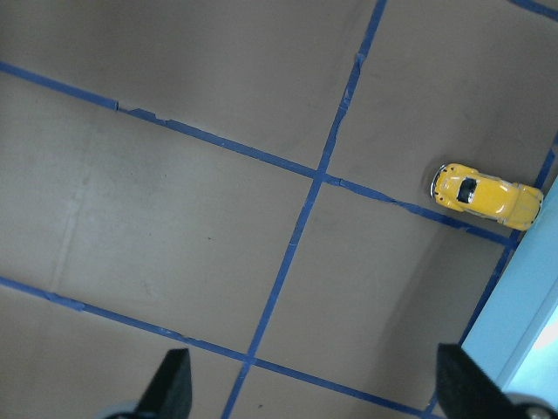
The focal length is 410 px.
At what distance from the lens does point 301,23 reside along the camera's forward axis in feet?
1.38

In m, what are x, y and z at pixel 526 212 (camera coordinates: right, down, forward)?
(0.259, 0.003, 0.427)

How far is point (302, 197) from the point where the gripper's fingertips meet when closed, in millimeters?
305

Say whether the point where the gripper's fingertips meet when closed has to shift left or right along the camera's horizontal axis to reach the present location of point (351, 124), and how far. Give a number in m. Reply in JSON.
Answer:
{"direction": "right", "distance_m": 0.065}

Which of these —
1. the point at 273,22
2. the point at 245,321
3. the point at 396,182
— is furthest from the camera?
the point at 245,321

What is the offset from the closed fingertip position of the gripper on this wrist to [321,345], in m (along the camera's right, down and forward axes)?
(0.037, 0.107, 0.333)

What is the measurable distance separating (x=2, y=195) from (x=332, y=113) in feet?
1.25

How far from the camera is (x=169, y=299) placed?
0.48 m

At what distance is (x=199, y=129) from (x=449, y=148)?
0.28 m

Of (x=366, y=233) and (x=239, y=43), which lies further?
(x=366, y=233)

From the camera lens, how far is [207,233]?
46.5 cm

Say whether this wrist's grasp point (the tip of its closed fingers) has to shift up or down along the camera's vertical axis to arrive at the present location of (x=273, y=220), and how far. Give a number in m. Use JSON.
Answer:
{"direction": "up", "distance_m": 0.045}

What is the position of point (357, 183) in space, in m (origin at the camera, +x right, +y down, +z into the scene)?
(0.086, -0.029, 0.454)

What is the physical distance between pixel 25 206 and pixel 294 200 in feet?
1.00

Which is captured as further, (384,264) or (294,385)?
(294,385)

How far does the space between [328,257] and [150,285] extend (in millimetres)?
211

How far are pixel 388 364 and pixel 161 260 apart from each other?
302 mm

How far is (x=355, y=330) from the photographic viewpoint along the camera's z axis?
0.49m

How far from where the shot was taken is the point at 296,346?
493 mm

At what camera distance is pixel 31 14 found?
16.43 inches

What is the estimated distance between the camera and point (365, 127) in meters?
0.44

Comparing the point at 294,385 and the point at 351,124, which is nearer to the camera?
the point at 351,124

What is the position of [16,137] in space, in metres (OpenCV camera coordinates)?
(-0.290, -0.079, 0.443)

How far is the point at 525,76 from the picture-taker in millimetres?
431

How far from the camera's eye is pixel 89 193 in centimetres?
45.5

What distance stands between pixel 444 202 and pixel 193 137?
0.28 metres

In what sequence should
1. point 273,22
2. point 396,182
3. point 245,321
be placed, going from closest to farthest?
point 273,22 < point 396,182 < point 245,321
